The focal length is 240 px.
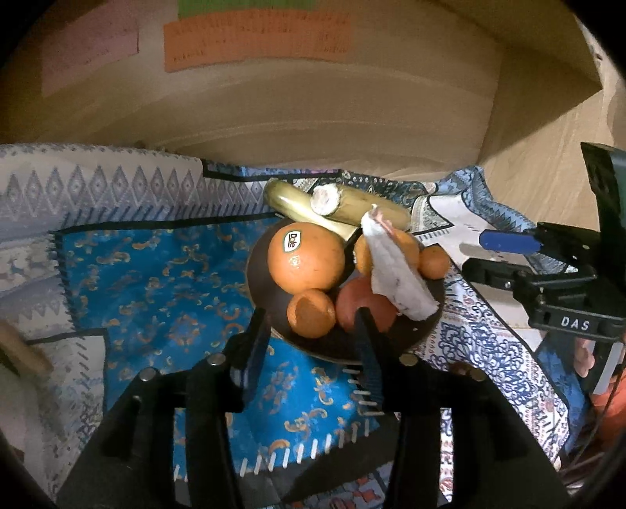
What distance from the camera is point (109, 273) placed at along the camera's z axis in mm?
148

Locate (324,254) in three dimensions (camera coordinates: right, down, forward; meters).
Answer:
(0.009, 0.001, 0.185)

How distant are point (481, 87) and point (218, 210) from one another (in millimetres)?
461

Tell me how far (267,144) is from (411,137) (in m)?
0.215

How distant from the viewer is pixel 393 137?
30.6 centimetres

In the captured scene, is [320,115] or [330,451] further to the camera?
[320,115]

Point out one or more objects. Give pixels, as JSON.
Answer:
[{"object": "dark brown plate", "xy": [270, 309]}]

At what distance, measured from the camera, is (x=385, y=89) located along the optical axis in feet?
0.824

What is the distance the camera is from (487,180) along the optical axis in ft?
1.195

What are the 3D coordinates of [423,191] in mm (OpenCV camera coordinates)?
(172, -95, 340)

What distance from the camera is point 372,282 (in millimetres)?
161

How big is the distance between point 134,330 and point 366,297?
0.204 m

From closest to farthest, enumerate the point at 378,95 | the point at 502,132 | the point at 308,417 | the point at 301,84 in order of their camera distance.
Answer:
1. the point at 308,417
2. the point at 301,84
3. the point at 378,95
4. the point at 502,132

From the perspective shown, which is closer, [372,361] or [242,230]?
[372,361]

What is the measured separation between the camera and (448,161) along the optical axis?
14.43 inches

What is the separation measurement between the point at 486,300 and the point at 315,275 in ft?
0.686

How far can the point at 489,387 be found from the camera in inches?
2.06

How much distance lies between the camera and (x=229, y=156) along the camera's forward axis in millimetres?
257
